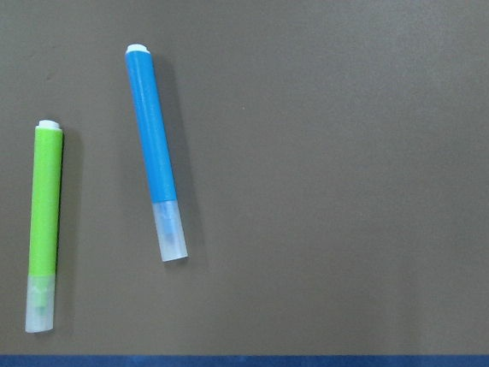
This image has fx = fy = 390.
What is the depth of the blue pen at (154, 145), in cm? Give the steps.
True span ≈ 13.0 cm
Edge pixels: (136, 44), (175, 258)
Apparent span = √((175 − 136)² + (258 − 44)²) = 218 px
Distance from the camera = focal length × true span ÷ apparent span = 390 × 13.0 ÷ 218 = 23.3 cm
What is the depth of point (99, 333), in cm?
24.9
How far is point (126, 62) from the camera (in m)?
0.239
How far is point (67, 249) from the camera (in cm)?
25.3
